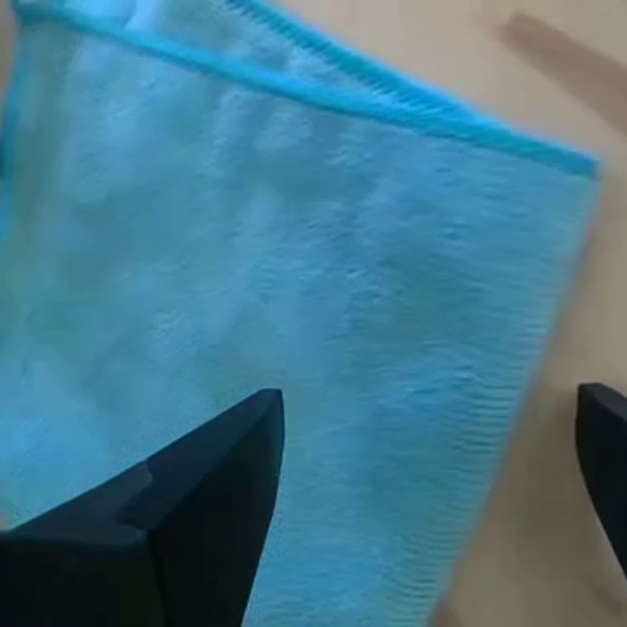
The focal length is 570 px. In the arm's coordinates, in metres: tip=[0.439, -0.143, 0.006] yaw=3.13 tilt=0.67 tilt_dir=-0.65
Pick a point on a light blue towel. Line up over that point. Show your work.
Light blue towel: at (276, 225)
Where the gripper would land: (449, 406)
Gap right in the picture ≈ -0.043 m
Gap up in the picture ≈ 0.040 m
Picture right, in the arm's axes = (cos(yaw), sin(yaw)) = (cos(3.13), sin(3.13)) = (-1.000, 0.012)
Picture up, in the arm's axes = (-sin(yaw), cos(yaw)) = (-0.012, -1.000)
Move = gap right · picture right + gap up · picture up = -0.043 · (-1.000, 0.012) + 0.040 · (-0.012, -1.000) = (0.043, -0.041) m
Goal = tip + move = (0.439, -0.143) + (0.043, -0.041) = (0.482, -0.184) m
Distance to move = √(0.043² + (-0.041)²) = 0.059 m
Lined up to begin with (within 0.02 m)? 0.059 ≥ 0.02, so no
